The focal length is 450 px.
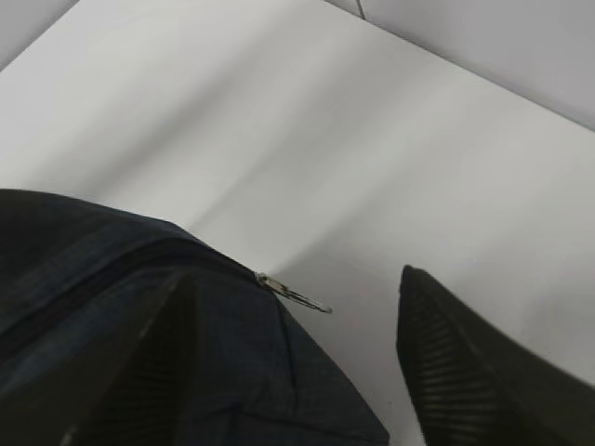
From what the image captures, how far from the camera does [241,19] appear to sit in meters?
0.461

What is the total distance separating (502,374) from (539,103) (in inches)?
10.82

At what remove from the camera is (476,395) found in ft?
0.246

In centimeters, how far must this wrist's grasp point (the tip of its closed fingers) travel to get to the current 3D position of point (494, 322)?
16.8

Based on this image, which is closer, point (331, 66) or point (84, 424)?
point (84, 424)

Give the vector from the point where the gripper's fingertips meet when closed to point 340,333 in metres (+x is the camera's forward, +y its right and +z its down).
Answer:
(0.144, 0.025, 0.048)

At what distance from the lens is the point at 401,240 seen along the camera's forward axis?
0.942 ft

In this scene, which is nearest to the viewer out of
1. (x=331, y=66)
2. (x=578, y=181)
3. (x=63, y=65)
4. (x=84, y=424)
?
(x=84, y=424)

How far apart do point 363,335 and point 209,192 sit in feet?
0.568

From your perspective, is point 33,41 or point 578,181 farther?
point 33,41

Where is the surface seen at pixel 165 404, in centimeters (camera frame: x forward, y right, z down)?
(9.7, -2.8, 4.2)

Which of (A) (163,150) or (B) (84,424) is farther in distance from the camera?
(A) (163,150)

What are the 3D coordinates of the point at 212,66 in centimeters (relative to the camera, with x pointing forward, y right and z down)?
(44.2, -8.4, -13.5)

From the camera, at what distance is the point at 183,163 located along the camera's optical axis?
391mm

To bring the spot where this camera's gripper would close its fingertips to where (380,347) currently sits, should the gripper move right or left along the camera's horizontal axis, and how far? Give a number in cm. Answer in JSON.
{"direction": "right", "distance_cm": 4.6}

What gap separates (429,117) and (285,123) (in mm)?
113

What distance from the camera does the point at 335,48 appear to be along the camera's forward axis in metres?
0.394

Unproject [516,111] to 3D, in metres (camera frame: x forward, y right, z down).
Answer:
(0.305, 0.144, -0.063)

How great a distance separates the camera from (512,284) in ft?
0.827

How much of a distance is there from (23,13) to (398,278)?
0.587 metres

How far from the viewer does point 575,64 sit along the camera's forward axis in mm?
252

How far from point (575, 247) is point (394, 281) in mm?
99

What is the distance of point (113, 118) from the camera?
45.8 cm

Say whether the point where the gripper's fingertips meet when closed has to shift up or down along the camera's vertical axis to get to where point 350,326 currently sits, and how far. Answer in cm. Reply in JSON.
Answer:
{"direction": "down", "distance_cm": 4.4}

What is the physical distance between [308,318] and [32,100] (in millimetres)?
446

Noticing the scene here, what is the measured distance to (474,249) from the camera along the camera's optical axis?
0.883 ft

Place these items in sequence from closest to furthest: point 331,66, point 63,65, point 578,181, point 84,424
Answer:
1. point 84,424
2. point 578,181
3. point 331,66
4. point 63,65
